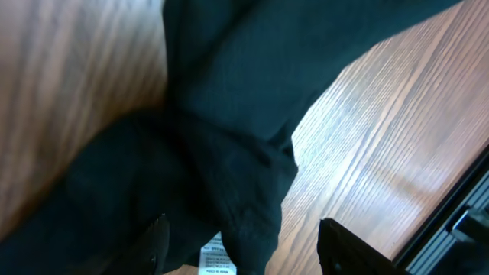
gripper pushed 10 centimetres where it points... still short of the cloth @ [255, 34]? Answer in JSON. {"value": false}
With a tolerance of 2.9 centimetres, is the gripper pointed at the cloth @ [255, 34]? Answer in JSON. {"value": false}
